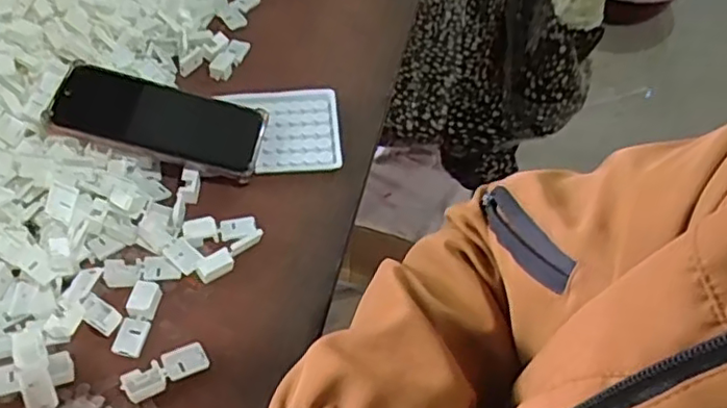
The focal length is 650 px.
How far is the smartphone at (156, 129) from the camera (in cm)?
53.3
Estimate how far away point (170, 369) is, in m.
0.422
